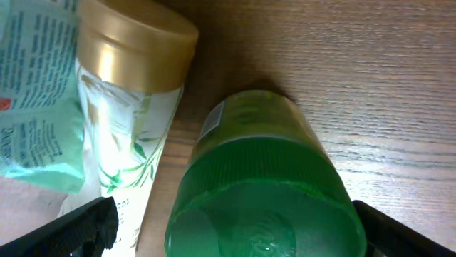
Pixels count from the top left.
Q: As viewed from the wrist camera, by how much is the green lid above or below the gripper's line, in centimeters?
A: 2.1 cm up.
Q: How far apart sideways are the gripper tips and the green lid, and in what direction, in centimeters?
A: 1.2 cm to the right.
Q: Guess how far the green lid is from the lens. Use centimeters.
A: 6.9 cm.
